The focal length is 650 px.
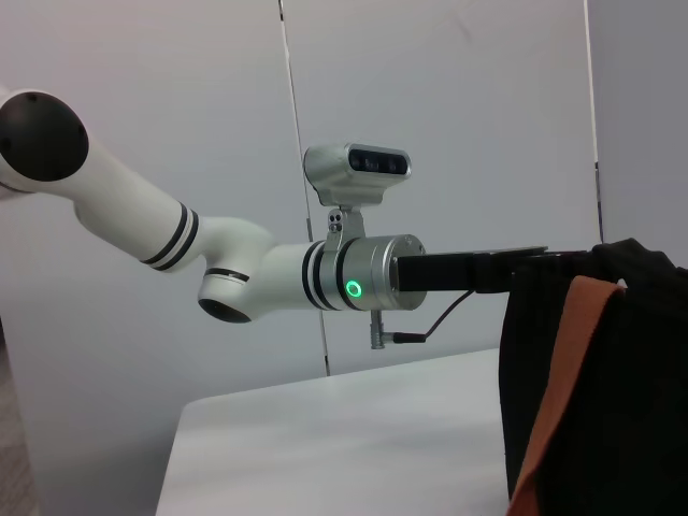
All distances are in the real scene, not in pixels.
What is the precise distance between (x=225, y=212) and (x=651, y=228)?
525 millimetres

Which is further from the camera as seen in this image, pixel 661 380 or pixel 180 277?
pixel 180 277

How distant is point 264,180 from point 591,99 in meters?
0.448

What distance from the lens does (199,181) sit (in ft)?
2.675

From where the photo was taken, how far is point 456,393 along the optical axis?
736 millimetres

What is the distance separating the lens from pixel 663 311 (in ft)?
0.898

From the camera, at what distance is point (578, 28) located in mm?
865

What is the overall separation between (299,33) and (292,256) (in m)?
0.388

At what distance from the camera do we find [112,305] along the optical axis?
821 mm

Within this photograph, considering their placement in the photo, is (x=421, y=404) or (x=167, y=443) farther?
(x=167, y=443)

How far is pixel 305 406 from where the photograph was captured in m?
0.753

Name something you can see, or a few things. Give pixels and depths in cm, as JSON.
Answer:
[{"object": "bag", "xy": [624, 409], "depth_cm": 28.6}]

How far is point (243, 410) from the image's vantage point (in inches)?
30.26

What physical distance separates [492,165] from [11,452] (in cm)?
212.2

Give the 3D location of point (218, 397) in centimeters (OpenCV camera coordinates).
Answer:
(-16.8, 17.4, 82.7)

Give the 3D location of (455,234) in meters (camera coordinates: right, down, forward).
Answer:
(0.140, -0.034, 0.875)

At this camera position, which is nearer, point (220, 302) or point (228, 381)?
point (220, 302)

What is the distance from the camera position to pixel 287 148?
82.6 cm
